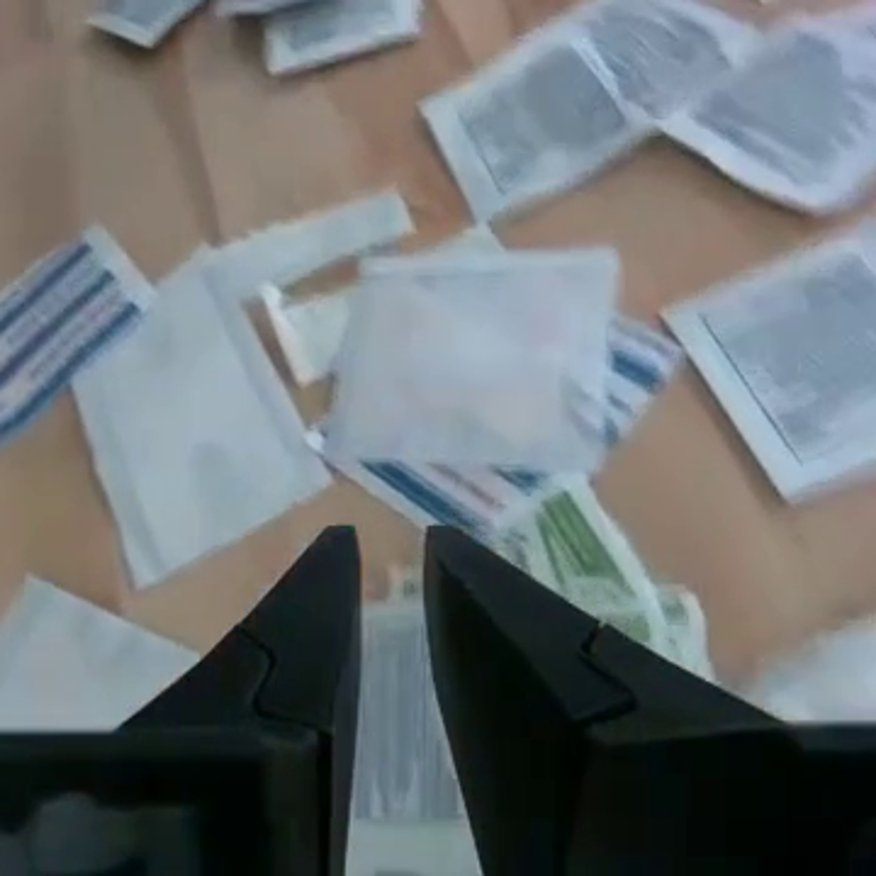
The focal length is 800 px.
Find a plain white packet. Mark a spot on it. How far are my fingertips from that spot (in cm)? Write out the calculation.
Where the fingertips would meet: pixel (409, 574), depth ≈ 10.9 cm
Plain white packet: pixel (208, 465), depth ≈ 20.0 cm
Ahead = object depth - fingertip depth = 20.0 - 10.9 = 9.1 cm
Right of the fingertips ≈ -4.2 cm
Down from the fingertips ≈ -1.2 cm
Distance = sqrt(ahead^2 + right^2 + down^2) = sqrt(9.1^2 + (-4.2)^2 + (-1.2)^2) = 10.1 cm
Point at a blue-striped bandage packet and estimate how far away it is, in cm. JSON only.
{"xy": [69, 307], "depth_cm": 24.4}
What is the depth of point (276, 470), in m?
0.19
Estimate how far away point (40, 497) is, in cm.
21.4
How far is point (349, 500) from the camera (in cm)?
18.2
